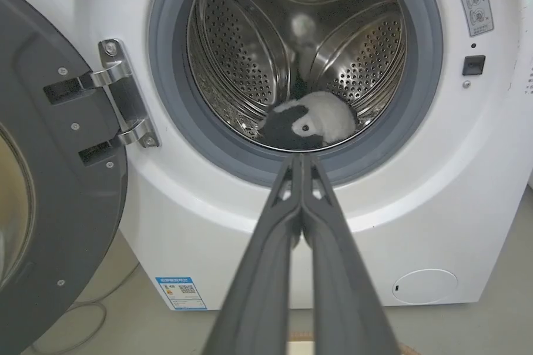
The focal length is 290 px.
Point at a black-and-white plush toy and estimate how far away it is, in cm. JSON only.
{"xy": [319, 127], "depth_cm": 46.5}
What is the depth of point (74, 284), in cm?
34.8
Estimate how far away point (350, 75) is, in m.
0.42
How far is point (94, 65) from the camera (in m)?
0.33
